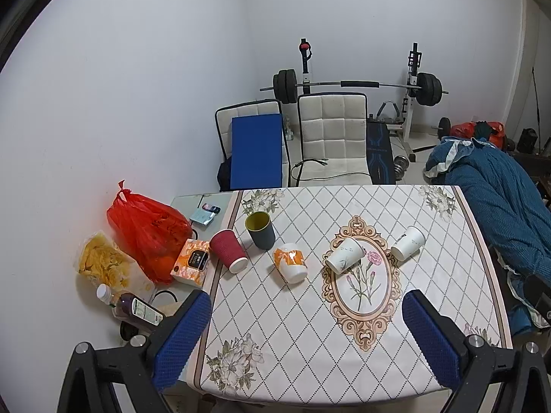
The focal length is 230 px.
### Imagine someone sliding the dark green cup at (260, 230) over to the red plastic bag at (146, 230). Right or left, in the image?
left

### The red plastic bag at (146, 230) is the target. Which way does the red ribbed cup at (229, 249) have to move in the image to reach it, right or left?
left

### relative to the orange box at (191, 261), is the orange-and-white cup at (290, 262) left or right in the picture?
right

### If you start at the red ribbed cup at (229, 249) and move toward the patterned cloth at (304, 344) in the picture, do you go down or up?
down

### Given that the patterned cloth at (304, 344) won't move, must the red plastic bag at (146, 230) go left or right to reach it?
right

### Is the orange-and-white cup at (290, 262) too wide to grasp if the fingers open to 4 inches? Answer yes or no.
no

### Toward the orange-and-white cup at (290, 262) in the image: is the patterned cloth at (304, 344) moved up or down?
up

